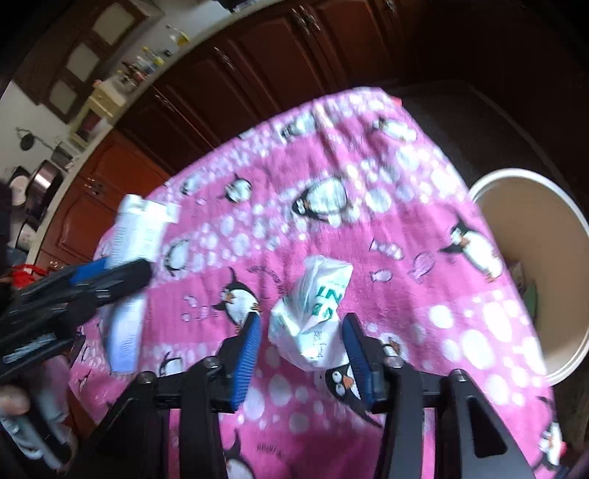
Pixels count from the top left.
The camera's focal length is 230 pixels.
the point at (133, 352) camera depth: 11.5cm
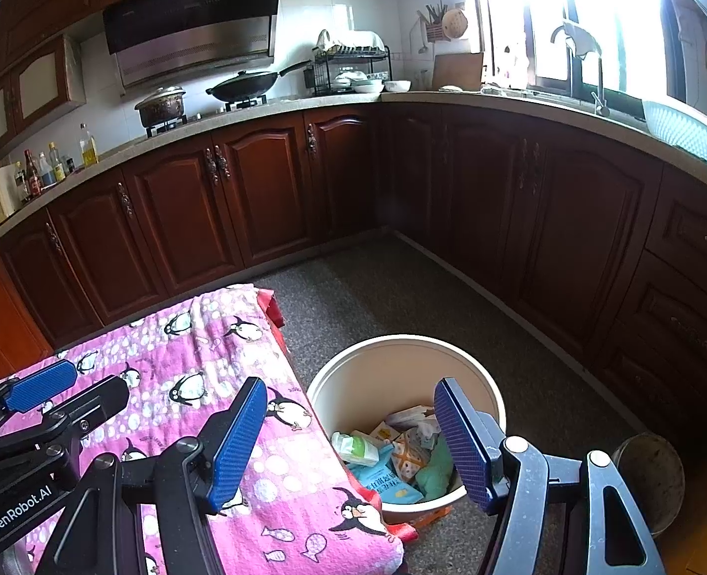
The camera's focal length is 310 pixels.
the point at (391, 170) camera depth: 147.3cm
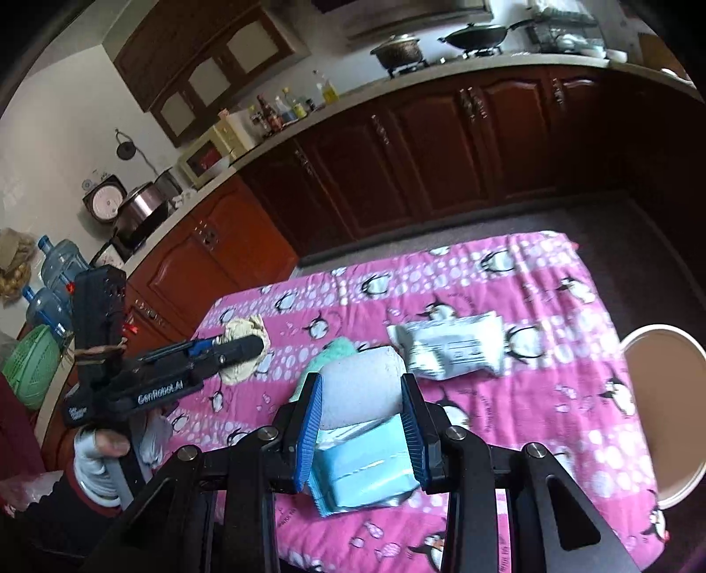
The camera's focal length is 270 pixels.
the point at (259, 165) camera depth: 118.9cm
